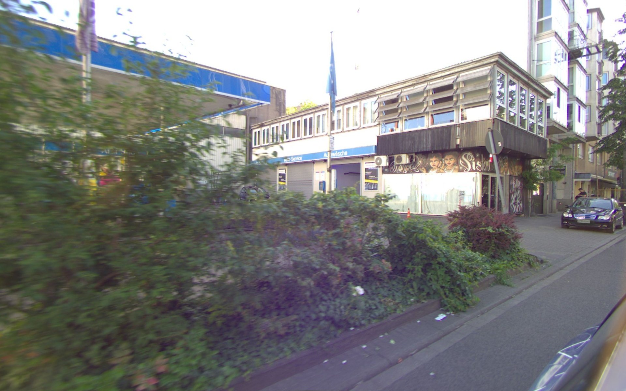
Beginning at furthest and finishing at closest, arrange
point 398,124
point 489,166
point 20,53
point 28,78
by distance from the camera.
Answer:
point 398,124 > point 489,166 > point 28,78 > point 20,53

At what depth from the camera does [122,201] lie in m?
2.42

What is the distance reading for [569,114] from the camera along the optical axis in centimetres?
2269

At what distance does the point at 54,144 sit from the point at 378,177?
719 inches

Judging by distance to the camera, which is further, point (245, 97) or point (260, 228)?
point (260, 228)

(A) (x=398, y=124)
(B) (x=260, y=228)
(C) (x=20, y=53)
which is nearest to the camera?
(C) (x=20, y=53)

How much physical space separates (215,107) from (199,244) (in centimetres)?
449

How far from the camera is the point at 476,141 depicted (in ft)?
48.3

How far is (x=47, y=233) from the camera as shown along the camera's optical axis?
193 centimetres

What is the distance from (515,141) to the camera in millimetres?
15504

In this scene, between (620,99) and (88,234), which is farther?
(620,99)

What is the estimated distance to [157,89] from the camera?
2999 millimetres

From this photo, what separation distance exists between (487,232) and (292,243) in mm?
4295

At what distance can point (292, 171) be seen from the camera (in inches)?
1036

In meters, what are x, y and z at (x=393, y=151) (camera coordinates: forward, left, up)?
(18.22, -4.77, 2.21)

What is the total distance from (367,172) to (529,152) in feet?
29.8

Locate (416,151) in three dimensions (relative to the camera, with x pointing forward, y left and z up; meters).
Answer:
(18.11, -6.01, 2.16)

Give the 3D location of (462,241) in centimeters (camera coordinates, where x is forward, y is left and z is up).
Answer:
(540, -256, -79)

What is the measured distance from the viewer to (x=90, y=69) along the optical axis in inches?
77.8

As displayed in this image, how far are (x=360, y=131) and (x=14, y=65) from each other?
746 inches

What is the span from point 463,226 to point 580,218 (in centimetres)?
1098

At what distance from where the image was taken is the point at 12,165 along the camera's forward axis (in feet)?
6.80

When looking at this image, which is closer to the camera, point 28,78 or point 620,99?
point 28,78
